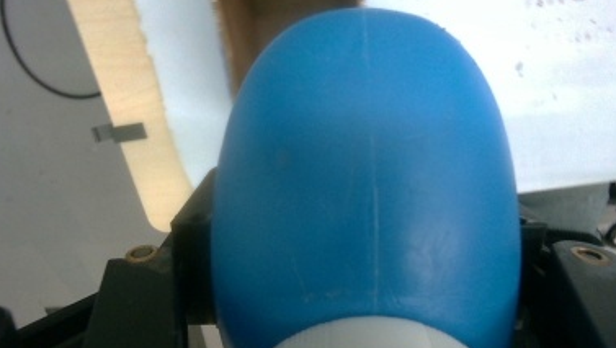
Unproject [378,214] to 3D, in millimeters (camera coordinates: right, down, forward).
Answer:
(12, 7, 62)

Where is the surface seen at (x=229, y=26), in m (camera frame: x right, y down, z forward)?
(-0.056, -0.104, 0.251)

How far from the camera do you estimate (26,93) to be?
3.578ft

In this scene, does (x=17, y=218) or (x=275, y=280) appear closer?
(x=275, y=280)

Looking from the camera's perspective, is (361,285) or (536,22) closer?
(361,285)

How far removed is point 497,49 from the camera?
39.3cm

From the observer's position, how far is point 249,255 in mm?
65

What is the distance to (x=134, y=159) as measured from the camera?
471 millimetres

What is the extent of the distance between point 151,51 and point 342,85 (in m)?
0.407

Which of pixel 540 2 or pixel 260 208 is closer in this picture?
pixel 260 208

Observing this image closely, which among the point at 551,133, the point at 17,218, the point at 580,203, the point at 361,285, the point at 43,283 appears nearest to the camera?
the point at 361,285

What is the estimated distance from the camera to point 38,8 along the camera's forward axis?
100.3cm

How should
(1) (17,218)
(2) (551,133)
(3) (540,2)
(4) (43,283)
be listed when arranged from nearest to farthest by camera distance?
(3) (540,2)
(2) (551,133)
(1) (17,218)
(4) (43,283)

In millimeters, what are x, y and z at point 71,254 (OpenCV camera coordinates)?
(-886, 299, 1310)

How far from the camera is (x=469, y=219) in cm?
6.3

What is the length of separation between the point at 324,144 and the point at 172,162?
0.443 m

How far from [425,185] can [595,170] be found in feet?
1.683

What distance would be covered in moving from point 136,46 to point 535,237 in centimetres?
45.3

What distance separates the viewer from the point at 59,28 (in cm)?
102.0

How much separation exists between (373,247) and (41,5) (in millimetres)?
1310

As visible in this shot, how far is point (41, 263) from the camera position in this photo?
1.329 m

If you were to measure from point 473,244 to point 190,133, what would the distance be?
1.387 feet

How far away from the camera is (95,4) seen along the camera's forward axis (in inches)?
15.66
